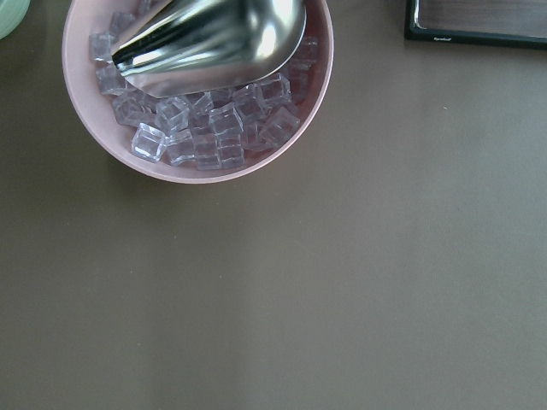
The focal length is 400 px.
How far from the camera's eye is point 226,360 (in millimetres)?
384

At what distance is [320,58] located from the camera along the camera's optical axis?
320mm

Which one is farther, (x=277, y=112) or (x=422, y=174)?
(x=422, y=174)

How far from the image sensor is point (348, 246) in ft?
1.269

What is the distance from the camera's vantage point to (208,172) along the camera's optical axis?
0.327m

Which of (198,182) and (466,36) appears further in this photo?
(466,36)

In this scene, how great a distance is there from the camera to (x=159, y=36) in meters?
0.307

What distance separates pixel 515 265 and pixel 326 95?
249 millimetres

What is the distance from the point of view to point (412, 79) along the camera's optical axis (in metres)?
0.392

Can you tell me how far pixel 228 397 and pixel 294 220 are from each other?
183 millimetres

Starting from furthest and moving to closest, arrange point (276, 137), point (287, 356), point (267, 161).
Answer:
1. point (287, 356)
2. point (276, 137)
3. point (267, 161)

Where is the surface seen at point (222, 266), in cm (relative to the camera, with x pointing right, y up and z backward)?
(-5.1, -6.2, -38.7)

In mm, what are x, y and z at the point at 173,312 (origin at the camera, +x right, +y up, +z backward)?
(-98, -106, -386)

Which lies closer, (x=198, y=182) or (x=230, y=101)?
(x=198, y=182)

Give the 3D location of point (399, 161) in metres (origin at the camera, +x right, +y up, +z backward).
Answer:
(0.123, 0.042, -0.389)

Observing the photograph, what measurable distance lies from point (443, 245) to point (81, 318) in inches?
14.19

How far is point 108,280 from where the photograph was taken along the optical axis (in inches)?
15.24

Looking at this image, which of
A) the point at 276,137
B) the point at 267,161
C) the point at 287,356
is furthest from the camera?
the point at 287,356

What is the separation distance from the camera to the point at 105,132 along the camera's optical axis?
1.051 ft

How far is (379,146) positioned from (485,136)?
10.5 cm

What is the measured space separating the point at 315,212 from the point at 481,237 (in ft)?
0.537

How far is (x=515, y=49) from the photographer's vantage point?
1.287 ft

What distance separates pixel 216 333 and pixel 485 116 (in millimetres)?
339
